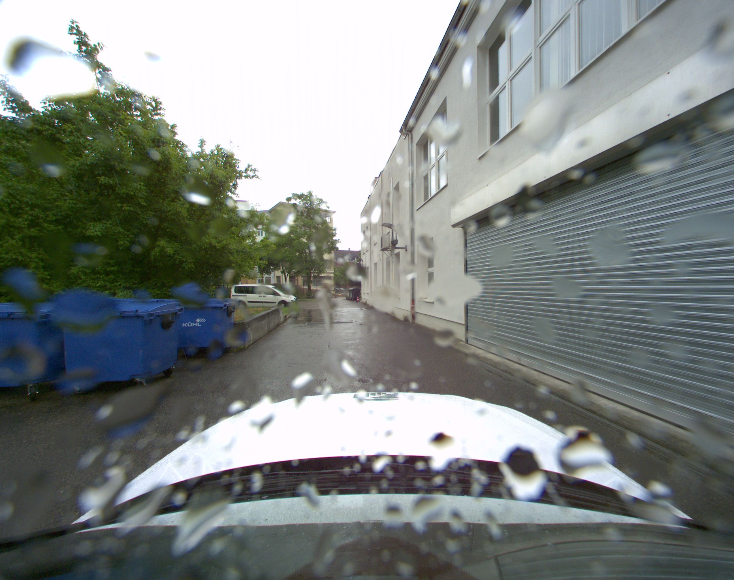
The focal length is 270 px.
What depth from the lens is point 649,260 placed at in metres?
3.28

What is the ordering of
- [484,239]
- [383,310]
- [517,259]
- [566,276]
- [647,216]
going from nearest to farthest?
1. [647,216]
2. [566,276]
3. [517,259]
4. [484,239]
5. [383,310]

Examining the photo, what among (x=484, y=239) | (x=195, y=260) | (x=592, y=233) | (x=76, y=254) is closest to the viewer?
(x=592, y=233)

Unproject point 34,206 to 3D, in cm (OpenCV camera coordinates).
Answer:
(-861, -207, 700)

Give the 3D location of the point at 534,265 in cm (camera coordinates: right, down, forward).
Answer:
(301, -42, 508)

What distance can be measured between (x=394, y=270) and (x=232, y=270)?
25.4 ft

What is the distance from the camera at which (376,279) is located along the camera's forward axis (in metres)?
20.7

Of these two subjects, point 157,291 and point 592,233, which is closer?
point 592,233

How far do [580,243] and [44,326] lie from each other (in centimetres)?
792

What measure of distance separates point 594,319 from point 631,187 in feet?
5.82

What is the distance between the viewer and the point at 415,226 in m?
11.7

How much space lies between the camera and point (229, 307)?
6.12m

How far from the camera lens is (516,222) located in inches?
218

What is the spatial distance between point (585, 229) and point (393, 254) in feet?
36.1

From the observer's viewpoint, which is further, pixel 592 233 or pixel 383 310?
pixel 383 310

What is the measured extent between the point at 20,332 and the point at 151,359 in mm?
1682

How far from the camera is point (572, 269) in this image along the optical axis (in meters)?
4.34

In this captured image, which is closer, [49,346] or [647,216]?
[647,216]

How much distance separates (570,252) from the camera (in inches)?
168

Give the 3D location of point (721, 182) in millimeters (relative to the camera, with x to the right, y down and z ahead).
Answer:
(3389, -1014, 2663)

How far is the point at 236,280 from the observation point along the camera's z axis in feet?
42.1

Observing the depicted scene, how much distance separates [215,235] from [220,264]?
58.1 inches

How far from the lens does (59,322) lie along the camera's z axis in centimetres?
410
